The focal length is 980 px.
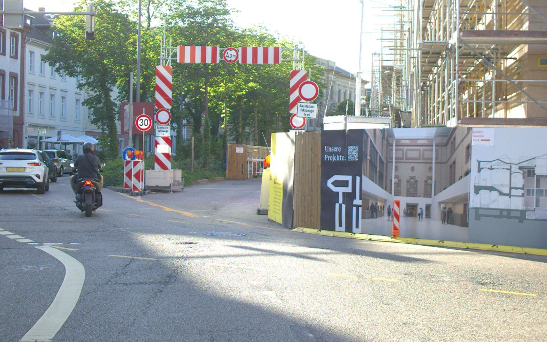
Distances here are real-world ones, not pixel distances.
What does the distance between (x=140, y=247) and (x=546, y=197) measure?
6.64 meters

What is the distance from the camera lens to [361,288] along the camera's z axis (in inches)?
444

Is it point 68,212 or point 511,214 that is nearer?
point 511,214

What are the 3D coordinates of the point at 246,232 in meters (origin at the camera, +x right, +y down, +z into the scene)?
(-0.47, 1.22, 18.38)

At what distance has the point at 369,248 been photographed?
1574 centimetres

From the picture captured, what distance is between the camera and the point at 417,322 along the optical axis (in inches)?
360

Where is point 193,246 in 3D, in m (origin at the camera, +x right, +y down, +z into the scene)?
(-1.28, 1.28, 15.88)

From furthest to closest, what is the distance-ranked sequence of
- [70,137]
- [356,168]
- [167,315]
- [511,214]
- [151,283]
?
[70,137] → [356,168] → [511,214] → [151,283] → [167,315]

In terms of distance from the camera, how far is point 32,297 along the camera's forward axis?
10.4 m

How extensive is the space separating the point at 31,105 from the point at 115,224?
57.0 meters

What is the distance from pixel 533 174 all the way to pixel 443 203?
1788mm

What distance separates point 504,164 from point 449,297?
5.90m

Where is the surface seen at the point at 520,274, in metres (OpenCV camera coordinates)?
(3.29, 1.40, 12.91)

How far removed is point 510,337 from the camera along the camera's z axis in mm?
8571

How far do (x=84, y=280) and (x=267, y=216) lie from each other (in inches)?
461

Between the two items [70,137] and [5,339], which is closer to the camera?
[5,339]

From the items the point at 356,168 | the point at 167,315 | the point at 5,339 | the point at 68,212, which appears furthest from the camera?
the point at 68,212

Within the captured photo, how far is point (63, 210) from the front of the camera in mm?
23499

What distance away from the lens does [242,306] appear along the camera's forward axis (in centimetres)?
981

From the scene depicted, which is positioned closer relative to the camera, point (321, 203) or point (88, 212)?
point (321, 203)

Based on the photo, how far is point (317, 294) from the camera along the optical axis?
10835mm

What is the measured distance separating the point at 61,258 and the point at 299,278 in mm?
4093

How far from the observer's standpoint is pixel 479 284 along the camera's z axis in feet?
39.4
